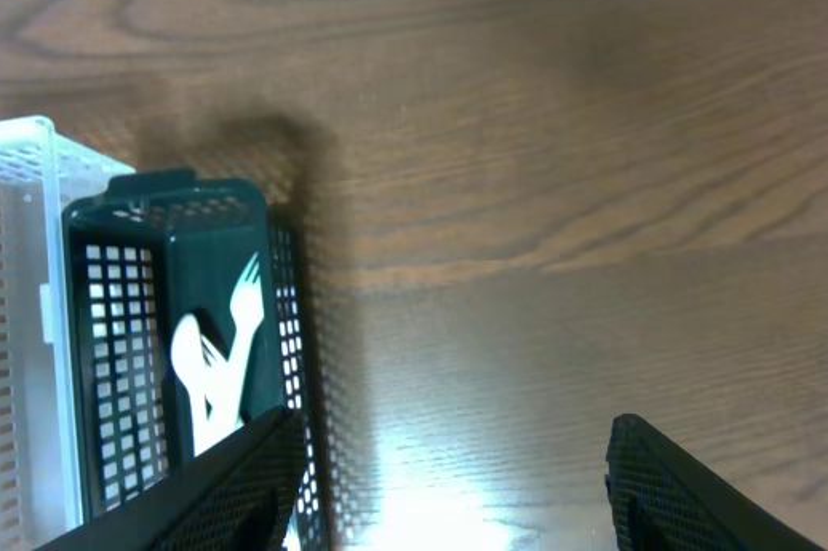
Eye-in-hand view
From the hand's current position, the white basket near (21,170) is to the left.
The left-right offset of the black container near (167,233) with respect to the end effector is 8.3in left.
